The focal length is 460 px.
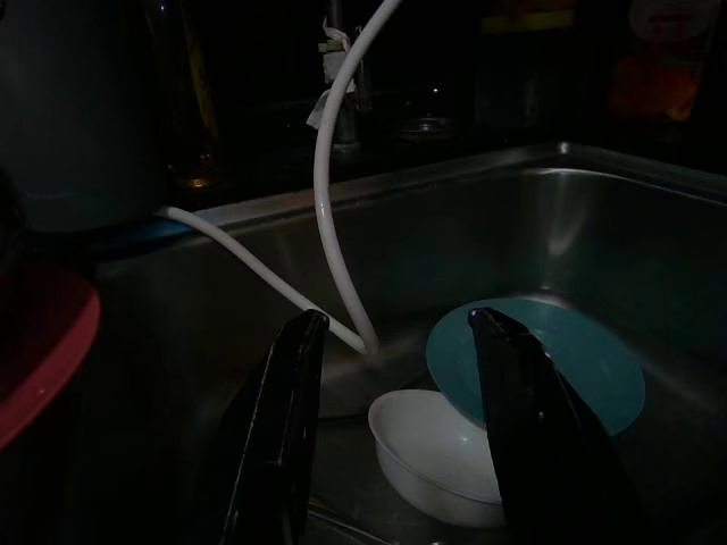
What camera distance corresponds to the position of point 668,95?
493 mm

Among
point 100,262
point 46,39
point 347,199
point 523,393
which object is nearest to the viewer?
point 523,393

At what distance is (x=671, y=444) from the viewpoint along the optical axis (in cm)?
40.2

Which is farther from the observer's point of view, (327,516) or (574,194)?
(574,194)

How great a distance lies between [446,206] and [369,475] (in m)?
0.27

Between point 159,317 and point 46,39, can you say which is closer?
point 46,39

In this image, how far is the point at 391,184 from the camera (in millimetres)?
463

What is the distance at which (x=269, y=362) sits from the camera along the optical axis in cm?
8.4

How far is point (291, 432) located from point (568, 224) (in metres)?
0.51

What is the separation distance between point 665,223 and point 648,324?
0.349 feet

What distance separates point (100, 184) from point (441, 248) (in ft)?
1.06

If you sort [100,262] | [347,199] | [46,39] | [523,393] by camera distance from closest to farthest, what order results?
[523,393]
[46,39]
[100,262]
[347,199]

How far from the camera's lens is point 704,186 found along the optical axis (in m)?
0.41

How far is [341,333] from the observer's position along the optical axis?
0.34 metres

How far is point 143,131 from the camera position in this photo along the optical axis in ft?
1.17

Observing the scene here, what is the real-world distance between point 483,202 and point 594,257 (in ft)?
0.45

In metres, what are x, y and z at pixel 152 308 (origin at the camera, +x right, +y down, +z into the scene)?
(-0.168, 0.031, 0.371)

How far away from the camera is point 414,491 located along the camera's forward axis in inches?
13.43

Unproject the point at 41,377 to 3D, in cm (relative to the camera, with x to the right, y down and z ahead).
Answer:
(-12.7, 4.3, 18.3)

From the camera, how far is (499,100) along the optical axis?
1.762 feet

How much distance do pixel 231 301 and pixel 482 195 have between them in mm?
279

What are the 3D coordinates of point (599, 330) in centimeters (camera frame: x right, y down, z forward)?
(25.8, 6.8, 50.6)
